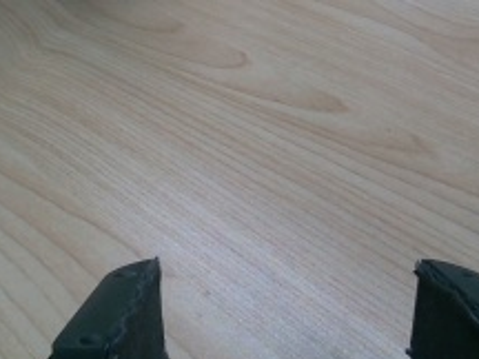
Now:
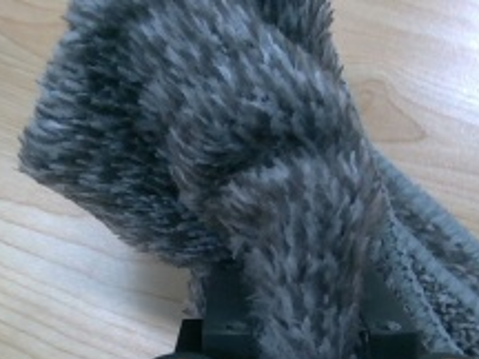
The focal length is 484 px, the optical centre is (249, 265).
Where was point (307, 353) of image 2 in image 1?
out of view
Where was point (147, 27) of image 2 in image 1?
out of view
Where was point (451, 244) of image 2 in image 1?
out of view
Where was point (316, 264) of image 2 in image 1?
out of view
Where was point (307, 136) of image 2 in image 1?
out of view
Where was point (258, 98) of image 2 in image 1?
out of view
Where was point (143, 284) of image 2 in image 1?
out of view
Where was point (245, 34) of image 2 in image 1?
out of view
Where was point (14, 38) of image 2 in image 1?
[435, 47]
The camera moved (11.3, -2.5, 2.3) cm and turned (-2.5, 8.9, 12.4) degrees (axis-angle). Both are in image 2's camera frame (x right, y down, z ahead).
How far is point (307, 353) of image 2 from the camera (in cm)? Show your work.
Match in image 1: out of view, so can't triangulate
Depth: about 7.4 cm
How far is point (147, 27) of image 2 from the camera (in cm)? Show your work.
Match in image 1: out of view, so can't triangulate
Depth: about 8.0 cm
